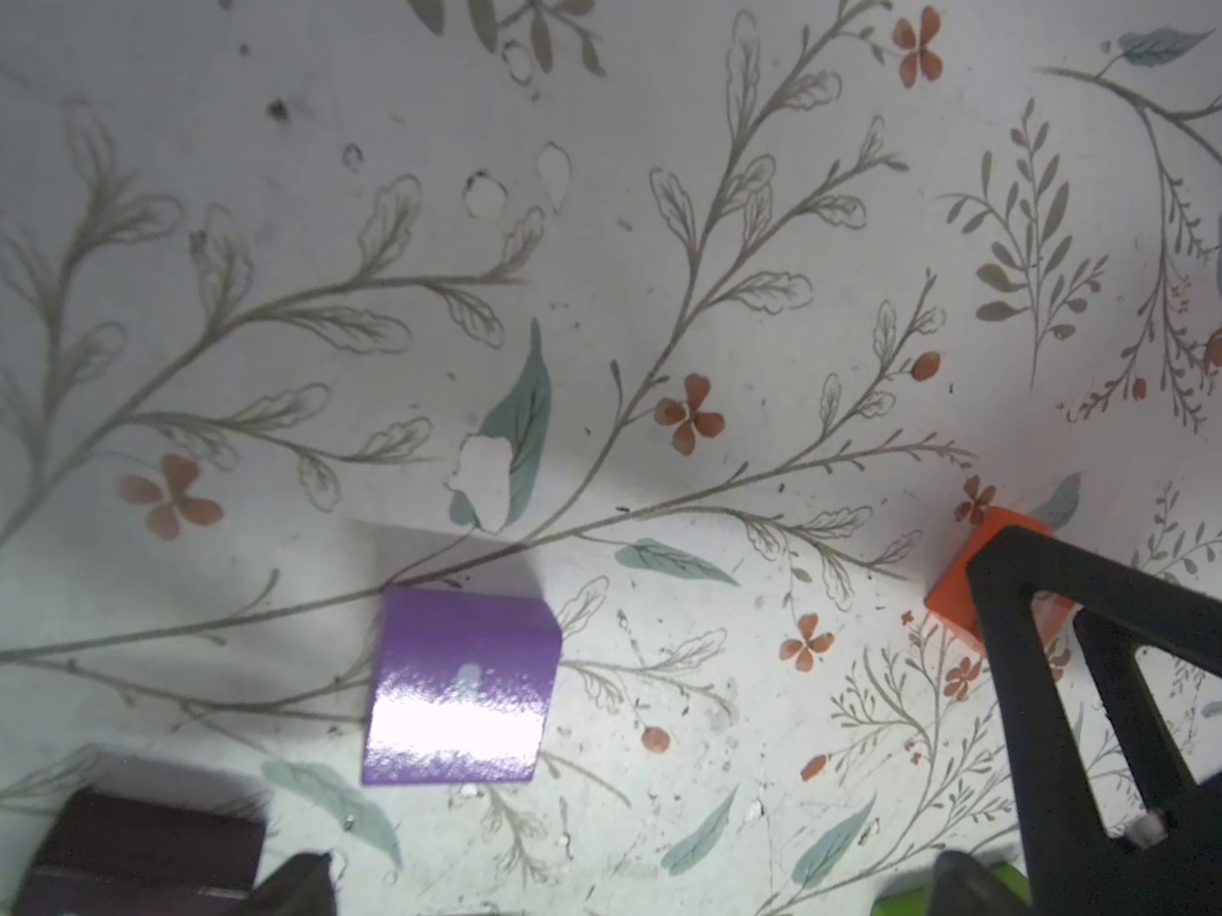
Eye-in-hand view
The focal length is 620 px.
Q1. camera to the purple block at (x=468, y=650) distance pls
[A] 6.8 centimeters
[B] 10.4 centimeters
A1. [B] 10.4 centimeters

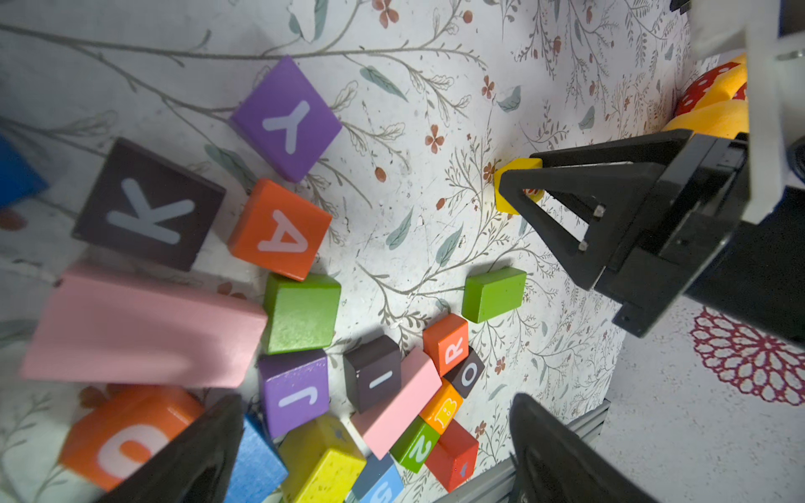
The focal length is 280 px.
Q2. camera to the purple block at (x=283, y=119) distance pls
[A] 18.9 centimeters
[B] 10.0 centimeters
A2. [B] 10.0 centimeters

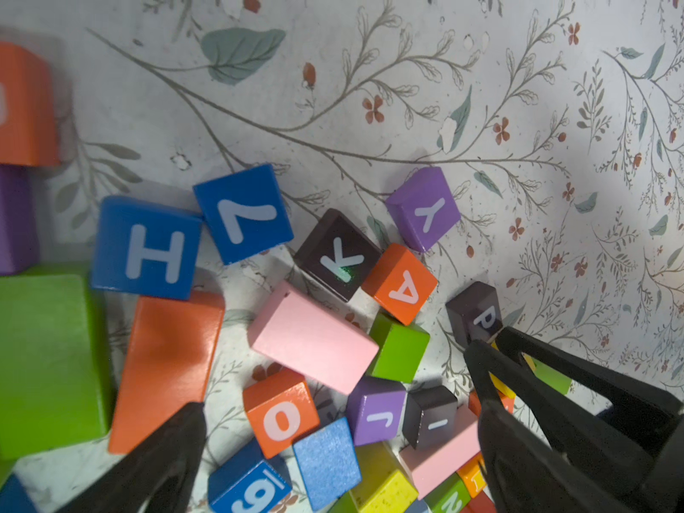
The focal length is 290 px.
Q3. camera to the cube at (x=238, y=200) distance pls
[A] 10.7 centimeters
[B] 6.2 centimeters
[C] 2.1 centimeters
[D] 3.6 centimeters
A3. [A] 10.7 centimeters

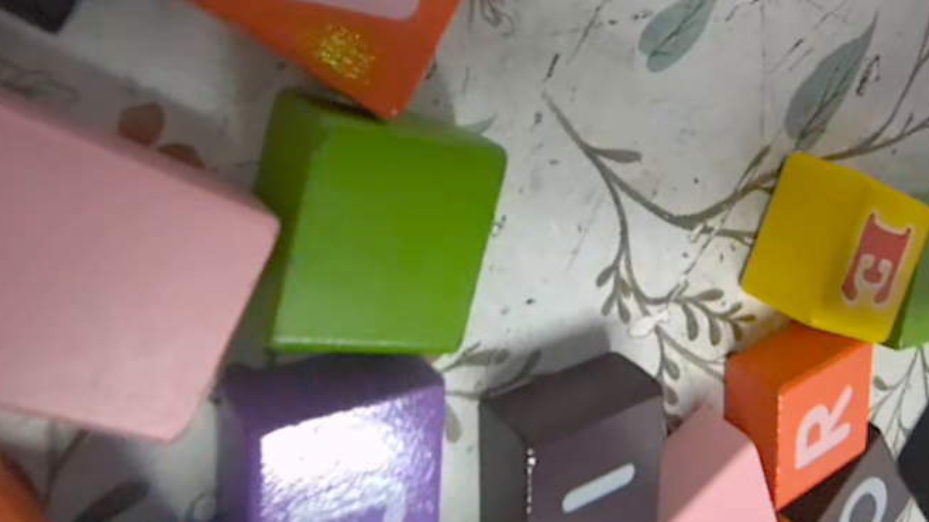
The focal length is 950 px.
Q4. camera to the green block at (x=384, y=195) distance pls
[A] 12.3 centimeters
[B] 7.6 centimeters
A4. [A] 12.3 centimeters

